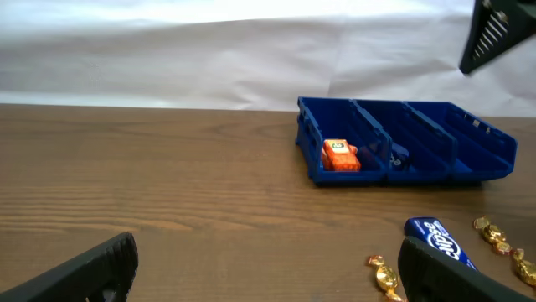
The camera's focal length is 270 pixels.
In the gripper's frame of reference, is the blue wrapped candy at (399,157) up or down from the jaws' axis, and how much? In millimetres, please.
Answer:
down: 126 millimetres
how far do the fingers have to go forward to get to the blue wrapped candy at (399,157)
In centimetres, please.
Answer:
32.4 centimetres
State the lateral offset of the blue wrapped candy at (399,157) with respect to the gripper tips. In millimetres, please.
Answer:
right: 197 millimetres
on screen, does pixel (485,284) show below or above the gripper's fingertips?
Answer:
below
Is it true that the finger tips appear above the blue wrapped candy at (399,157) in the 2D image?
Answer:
no
